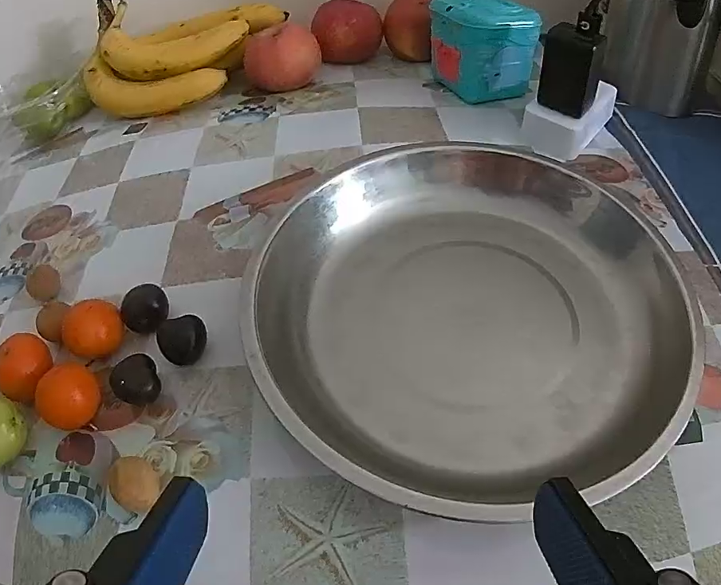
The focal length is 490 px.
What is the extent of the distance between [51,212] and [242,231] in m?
0.194

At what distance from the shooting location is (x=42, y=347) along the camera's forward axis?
236 millimetres

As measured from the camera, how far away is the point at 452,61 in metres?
0.389

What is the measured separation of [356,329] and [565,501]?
17.3 cm

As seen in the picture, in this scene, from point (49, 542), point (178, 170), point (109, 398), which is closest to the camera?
point (49, 542)

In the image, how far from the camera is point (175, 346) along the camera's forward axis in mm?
237

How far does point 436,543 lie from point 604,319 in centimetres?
15.2

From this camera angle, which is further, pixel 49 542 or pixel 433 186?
pixel 433 186

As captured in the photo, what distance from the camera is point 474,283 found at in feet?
0.890

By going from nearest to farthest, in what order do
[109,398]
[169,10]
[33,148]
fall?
[109,398] → [33,148] → [169,10]

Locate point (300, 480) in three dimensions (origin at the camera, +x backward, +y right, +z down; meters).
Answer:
(-0.204, -0.027, 0.083)

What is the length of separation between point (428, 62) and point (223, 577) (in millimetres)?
482

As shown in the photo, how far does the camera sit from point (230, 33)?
0.416 m

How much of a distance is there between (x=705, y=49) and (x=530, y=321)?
0.377m

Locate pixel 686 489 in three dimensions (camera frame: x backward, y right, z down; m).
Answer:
(-0.182, 0.157, 0.089)

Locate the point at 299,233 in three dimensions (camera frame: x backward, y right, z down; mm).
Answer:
(-272, -34, -33)

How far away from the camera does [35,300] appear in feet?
0.957

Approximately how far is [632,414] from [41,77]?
28.18 inches

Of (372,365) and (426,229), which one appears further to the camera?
(426,229)

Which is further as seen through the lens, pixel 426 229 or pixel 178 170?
pixel 178 170

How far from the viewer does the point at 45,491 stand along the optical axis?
0.659 ft

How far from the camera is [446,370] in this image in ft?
0.775

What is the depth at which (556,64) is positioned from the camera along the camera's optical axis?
31.2cm
